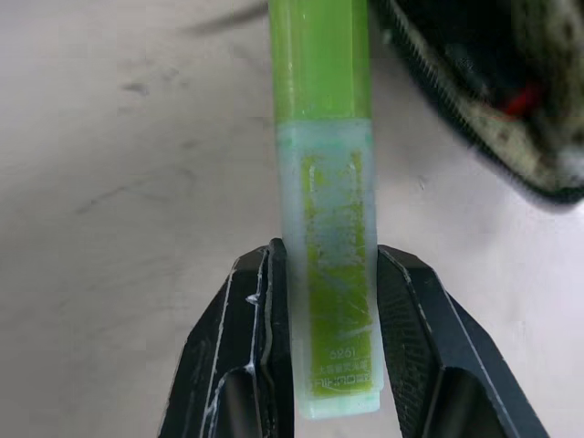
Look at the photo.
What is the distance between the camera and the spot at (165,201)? Its depth is about 0.130 m.
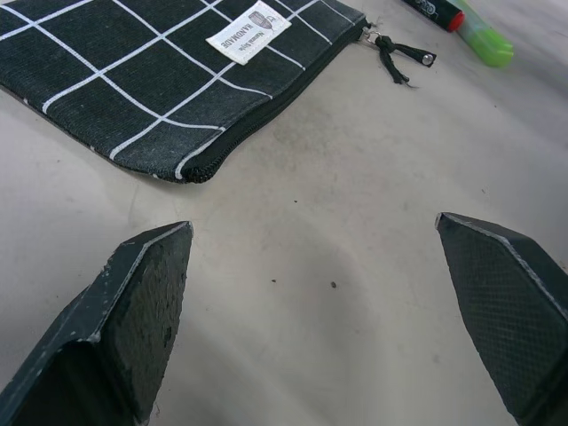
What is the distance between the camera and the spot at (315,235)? Its depth is about 0.140 m.
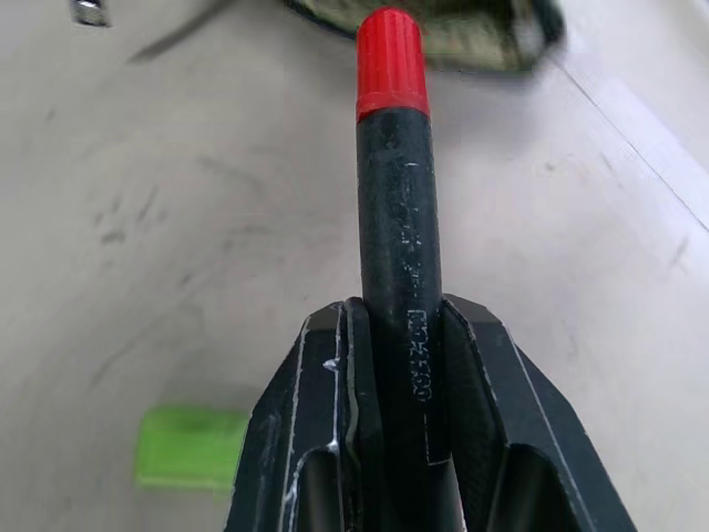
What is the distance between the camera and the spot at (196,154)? Its depth is about 0.157 m.
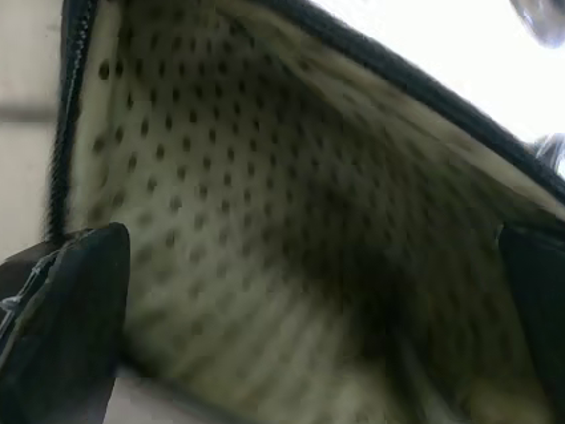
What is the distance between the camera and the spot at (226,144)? Its depth is about 0.144 m.
